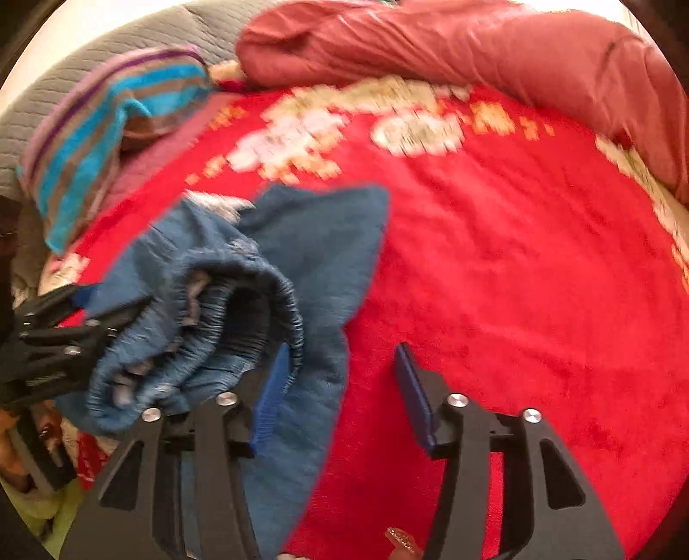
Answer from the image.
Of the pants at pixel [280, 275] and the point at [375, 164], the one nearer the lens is the pants at pixel [280, 275].
